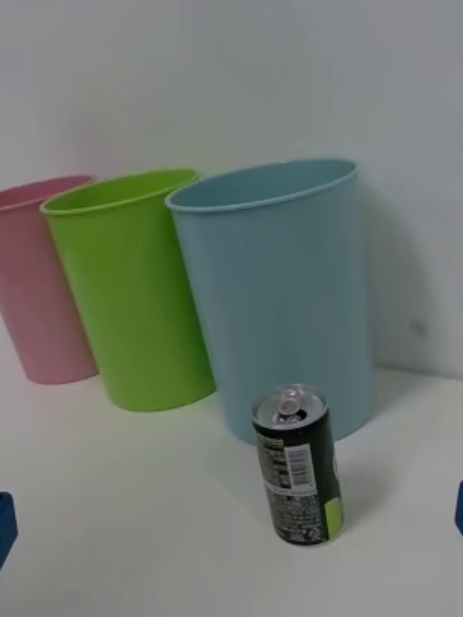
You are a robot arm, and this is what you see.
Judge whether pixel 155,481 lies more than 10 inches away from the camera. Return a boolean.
true
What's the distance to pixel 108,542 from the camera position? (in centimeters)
45 centimeters
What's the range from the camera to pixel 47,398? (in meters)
0.70 meters
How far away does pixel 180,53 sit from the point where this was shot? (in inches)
24 inches
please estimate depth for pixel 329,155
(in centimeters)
57 centimeters
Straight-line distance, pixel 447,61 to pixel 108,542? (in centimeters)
46 centimeters
